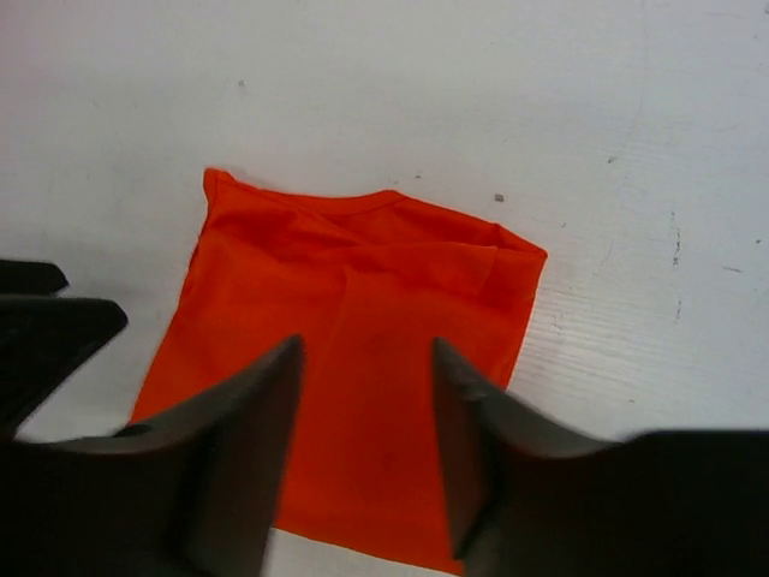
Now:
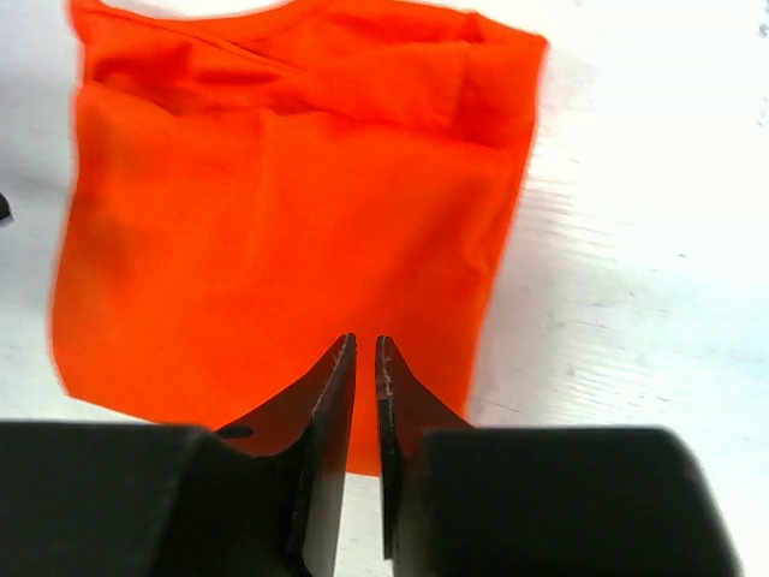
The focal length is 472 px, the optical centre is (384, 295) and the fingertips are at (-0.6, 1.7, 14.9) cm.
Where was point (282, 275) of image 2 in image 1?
[345, 382]
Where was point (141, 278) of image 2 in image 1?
[226, 374]
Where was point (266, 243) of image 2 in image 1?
[335, 358]
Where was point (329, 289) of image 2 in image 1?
[380, 396]
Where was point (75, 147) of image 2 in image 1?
[188, 272]
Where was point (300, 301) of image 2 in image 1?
[356, 403]
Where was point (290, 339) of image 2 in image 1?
[344, 432]
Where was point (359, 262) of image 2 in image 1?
[406, 379]
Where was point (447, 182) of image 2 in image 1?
[474, 331]
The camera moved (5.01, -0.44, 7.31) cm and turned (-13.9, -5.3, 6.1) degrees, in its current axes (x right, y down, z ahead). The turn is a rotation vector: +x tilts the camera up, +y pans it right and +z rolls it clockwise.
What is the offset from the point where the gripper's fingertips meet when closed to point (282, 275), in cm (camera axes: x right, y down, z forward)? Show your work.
Same point in image 1: (345, 382)
Lens distortion: small
Without the rotation = (345, 382) rotated by (13.9, 5.3, -6.1) degrees = (392, 268)
Shift in x = 392 − 282 = 110 px
Pixels from centre = 392 − 384 = 8 px
Depth = (focal length × move right − pixels from centre × move ahead) / shift = (472 × 5.01 − 8 × 7.31) / 110 = (2364.72 − 58.48) / 110 = 2306.24 / 110 = 21.0 cm
Right of the camera = (x − centre x) × depth / focal length = (282 − 384) × 21.0 / 472 = -4.5 cm
Down from the camera = (y − centre y) × depth / focal length = (275 − 295) × 21.0 / 472 = -0.9 cm
From the fingertips = (right, down, depth) − fingertips = (-4.5, -0.9, 21.0) − (-0.6, 1.7, 14.9) = (-3.9, -2.6, 6.1) cm
Would the fingertips close on that exact spot? no
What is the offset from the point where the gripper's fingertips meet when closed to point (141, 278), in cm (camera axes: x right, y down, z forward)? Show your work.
Same point in image 1: (226, 374)
Lens distortion: small
Without the rotation = (226, 374) rotated by (13.9, 5.3, -6.1) degrees = (278, 272)
Shift in x = 278 − 141 = 137 px
Pixels from centre = 278 − 384 = -106 px
Depth = (focal length × move right − pixels from centre × move ahead) / shift = (472 × 5.01 − (-106) × 7.31) / 137 = (2364.72 − (-774.86)) / 137 = 3139.58 / 137 = 22.9 cm
Right of the camera = (x − centre x) × depth / focal length = (141 − 384) × 22.9 / 472 = -11.8 cm
Down from the camera = (y − centre y) × depth / focal length = (278 − 295) × 22.9 / 472 = -0.8 cm
From the fingertips = (right, down, depth) − fingertips = (-11.8, -0.8, 22.9) − (-0.6, 1.7, 14.9) = (-11.2, -2.5, 8.0) cm
Would the fingertips close on that exact spot? no
